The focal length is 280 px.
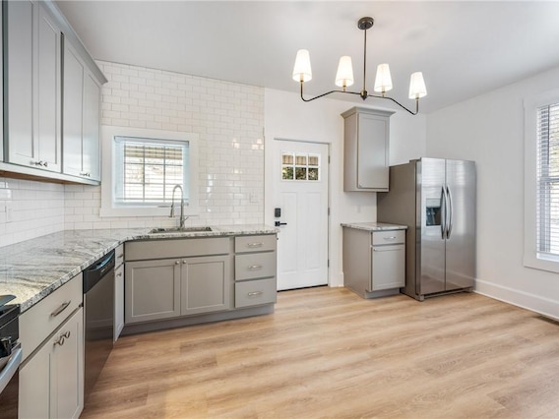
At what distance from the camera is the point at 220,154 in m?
3.48

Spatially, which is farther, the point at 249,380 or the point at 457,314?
the point at 457,314

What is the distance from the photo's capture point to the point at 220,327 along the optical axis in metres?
2.82

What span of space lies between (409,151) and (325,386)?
3853 millimetres

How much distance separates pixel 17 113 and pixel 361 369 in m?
2.70

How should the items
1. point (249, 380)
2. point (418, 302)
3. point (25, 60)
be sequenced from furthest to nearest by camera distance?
point (418, 302) → point (249, 380) → point (25, 60)

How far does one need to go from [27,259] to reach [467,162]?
15.1 feet

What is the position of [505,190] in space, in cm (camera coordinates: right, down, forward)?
(289, -25, 346)

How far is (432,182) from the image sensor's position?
3532 millimetres

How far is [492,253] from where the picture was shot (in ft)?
11.9

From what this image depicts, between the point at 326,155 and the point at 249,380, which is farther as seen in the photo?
the point at 326,155

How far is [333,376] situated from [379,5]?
109 inches

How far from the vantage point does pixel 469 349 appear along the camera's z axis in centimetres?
233

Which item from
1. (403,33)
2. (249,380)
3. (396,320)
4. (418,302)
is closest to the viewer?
(249,380)

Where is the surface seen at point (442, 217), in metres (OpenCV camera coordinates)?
(2.13, 0.11, 3.57)

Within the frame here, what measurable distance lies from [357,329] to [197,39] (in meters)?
3.16

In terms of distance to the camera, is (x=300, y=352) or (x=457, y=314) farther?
(x=457, y=314)

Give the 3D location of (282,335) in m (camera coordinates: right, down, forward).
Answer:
(0.04, 1.19, 2.62)

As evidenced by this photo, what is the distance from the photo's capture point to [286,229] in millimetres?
3889

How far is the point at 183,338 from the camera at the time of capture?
2.59 metres

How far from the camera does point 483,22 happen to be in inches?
87.8

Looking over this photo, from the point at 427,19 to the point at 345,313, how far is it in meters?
2.90

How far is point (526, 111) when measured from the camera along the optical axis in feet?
10.6
